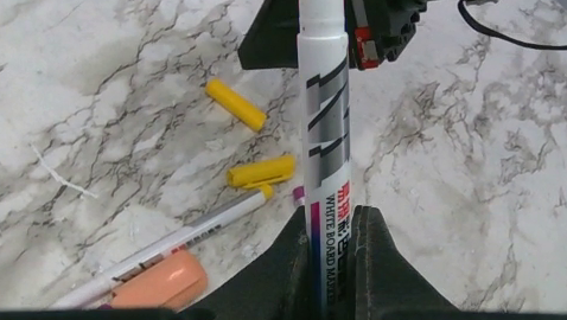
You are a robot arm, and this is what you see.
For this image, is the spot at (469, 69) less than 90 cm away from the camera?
Yes.
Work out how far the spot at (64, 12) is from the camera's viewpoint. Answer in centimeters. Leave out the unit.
32.5
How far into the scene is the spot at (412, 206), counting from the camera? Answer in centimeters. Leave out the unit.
34.7
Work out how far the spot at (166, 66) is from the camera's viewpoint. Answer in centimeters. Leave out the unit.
33.2
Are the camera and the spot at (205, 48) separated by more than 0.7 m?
No.
